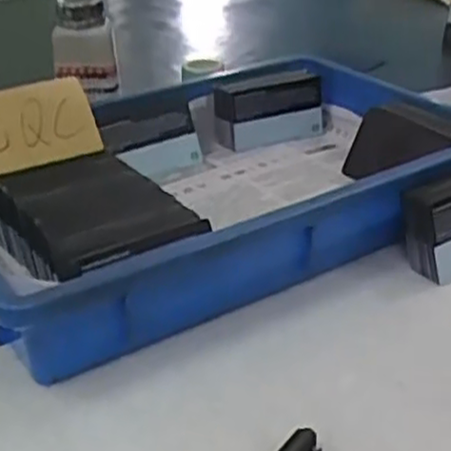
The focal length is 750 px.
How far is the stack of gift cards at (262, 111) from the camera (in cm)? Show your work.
Edge pixels: (214, 121), (321, 98)
True size ≈ 9.7 cm
Size in pixels = √((321 - 214)² + (121 - 98)²) = 109 px
Distance = focal length · true size / size in pixels = 750 · 9.7 / 109 = 66.7 cm
